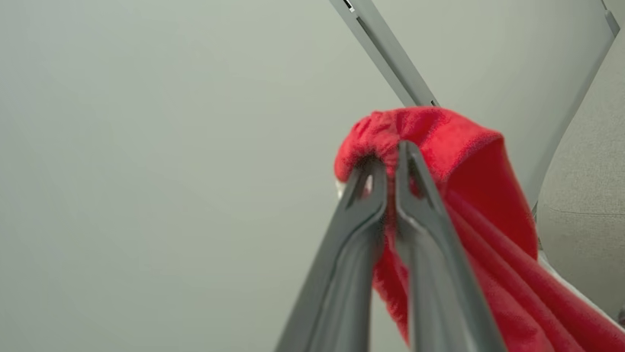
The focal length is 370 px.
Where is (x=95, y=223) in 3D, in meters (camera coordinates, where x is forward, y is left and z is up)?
(0.584, 0.304, -0.066)

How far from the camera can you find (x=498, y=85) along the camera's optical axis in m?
0.931

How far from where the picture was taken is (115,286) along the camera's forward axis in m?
0.595

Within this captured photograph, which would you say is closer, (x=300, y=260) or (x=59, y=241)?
(x=59, y=241)

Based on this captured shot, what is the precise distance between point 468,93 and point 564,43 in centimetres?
49.0

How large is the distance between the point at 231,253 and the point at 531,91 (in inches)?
36.00

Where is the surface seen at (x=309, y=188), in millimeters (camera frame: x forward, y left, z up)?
(724, 2, -21)

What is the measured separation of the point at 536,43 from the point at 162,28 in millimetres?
991

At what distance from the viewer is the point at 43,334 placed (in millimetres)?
559

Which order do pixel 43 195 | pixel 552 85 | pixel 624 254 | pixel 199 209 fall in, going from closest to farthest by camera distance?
pixel 624 254
pixel 43 195
pixel 199 209
pixel 552 85

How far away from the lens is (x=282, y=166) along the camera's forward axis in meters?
0.703

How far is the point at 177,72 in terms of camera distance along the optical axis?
2.062ft

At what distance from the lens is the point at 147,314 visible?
61.3 cm

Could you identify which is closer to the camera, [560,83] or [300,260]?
[300,260]

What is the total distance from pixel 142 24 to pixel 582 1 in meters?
1.329

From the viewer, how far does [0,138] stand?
537mm

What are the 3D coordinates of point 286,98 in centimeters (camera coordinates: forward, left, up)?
(70.7, 4.5, 14.7)

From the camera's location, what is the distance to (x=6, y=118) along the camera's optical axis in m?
0.540

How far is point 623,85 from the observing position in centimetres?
60.8

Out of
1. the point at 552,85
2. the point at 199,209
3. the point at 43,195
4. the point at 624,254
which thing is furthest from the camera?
the point at 552,85

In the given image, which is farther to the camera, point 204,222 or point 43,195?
point 204,222

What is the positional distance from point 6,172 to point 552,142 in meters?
1.218

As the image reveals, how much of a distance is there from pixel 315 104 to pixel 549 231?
483 mm
